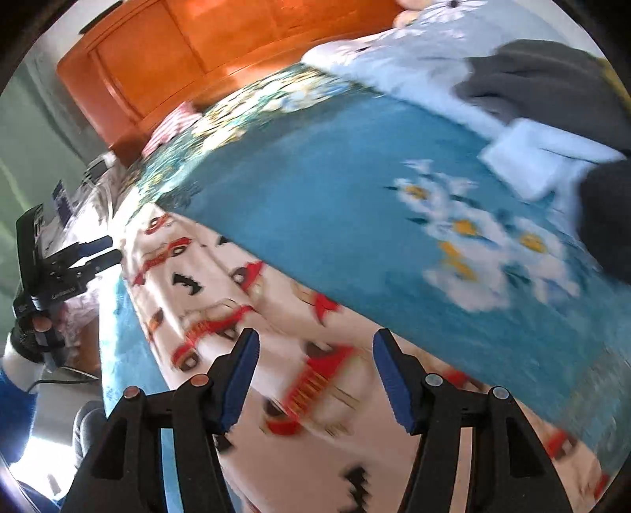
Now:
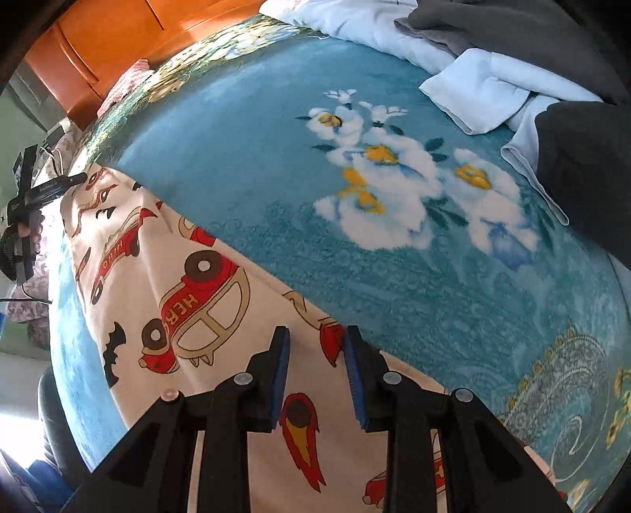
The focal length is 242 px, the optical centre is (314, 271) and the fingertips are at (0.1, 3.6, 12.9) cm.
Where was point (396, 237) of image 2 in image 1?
[485, 299]
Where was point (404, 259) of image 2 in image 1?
[493, 316]
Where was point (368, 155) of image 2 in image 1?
[456, 228]
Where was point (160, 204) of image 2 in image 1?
[261, 265]
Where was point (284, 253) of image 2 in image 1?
[406, 317]
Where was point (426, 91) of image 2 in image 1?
[488, 162]
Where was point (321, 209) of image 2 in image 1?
[428, 278]
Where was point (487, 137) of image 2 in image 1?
[537, 203]
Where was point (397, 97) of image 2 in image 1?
[462, 166]
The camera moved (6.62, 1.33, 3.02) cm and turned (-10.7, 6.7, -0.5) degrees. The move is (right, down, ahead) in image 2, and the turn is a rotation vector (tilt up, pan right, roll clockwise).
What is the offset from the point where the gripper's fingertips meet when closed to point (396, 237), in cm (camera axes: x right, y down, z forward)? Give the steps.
Same point in image 1: (485, 299)
Lens distortion: too large to triangulate
Depth: about 14.0 cm
Right of the camera: about 4.9 cm
Down from the camera: about -2.0 cm
Offset = (right, down, depth) - fingertips = (4.9, -2.0, 14.0) - (0.1, 3.6, 12.9) = (4.8, -5.6, 1.1) cm
Between the fingers? no
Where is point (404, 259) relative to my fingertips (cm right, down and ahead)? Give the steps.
Same point in image 1: (493, 316)
Lens distortion: too large to triangulate
Depth: about 13.5 cm
Right of the camera: about 5.3 cm
Down from the camera: about -0.7 cm
Offset = (right, down, depth) - fingertips = (5.3, -0.7, 13.5) - (0.1, 3.6, 12.9) = (5.2, -4.3, 0.6) cm
Between the fingers? no
